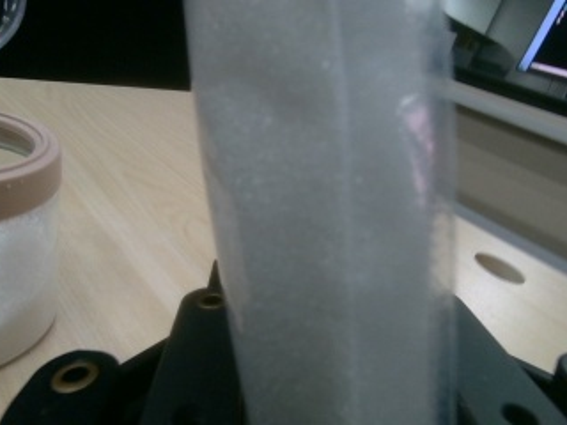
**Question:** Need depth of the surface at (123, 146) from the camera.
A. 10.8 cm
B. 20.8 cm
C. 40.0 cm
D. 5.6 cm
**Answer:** C.

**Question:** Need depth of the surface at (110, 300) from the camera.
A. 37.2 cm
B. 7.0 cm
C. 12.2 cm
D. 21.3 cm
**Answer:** D.

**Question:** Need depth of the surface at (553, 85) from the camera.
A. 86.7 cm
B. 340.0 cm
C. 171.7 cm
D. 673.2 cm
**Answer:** C.

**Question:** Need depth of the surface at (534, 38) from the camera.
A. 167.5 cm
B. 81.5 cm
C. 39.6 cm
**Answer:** A.

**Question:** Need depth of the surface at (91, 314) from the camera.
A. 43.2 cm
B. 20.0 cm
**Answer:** B.

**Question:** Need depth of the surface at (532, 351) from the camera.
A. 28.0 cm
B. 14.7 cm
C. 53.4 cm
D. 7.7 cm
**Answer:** A.

